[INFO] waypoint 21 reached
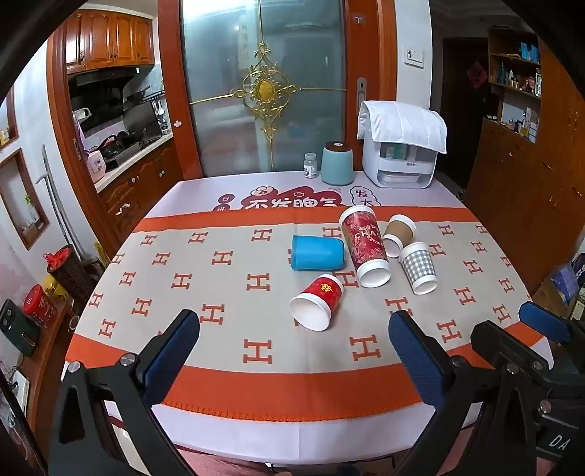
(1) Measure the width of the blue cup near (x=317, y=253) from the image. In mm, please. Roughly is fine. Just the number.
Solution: 69
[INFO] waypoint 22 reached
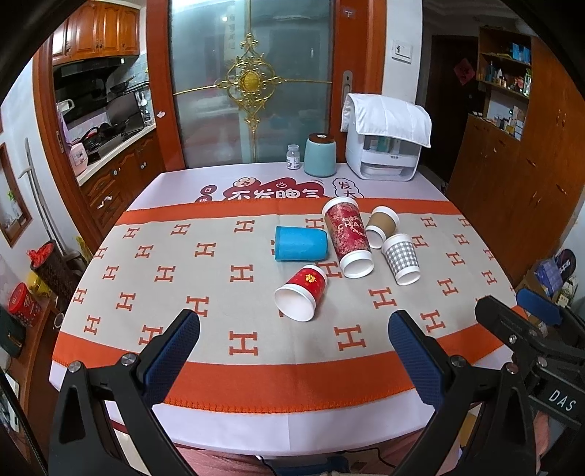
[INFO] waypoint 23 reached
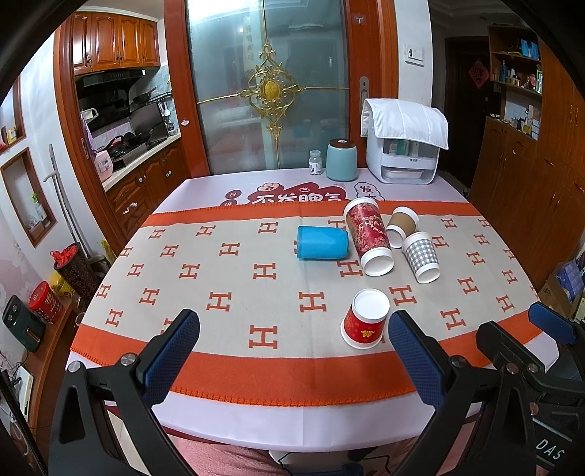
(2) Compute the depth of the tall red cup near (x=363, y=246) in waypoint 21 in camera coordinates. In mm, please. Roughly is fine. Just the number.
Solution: 417
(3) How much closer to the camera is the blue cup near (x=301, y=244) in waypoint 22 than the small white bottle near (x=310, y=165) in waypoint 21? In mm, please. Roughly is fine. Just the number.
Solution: 342
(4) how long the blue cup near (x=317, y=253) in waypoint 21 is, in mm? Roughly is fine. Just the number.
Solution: 106
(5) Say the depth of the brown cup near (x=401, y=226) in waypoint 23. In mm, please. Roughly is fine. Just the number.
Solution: 460
